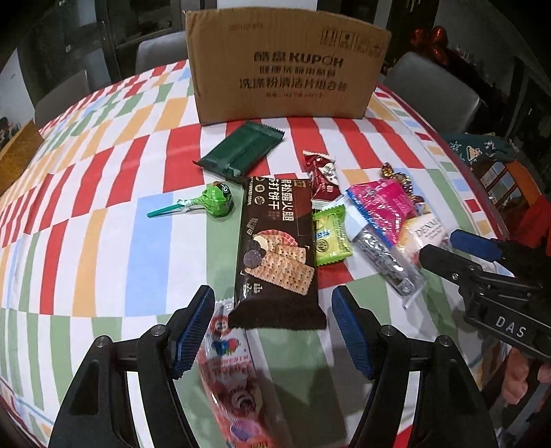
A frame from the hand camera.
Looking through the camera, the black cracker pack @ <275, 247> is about 13.9 cm away.
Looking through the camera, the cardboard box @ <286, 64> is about 17.4 cm away.
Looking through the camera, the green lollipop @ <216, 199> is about 15.0 cm away.
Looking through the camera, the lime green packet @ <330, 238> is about 14.8 cm away.
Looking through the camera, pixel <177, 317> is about 8.2 cm away.
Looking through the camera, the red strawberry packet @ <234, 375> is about 10.4 cm away.
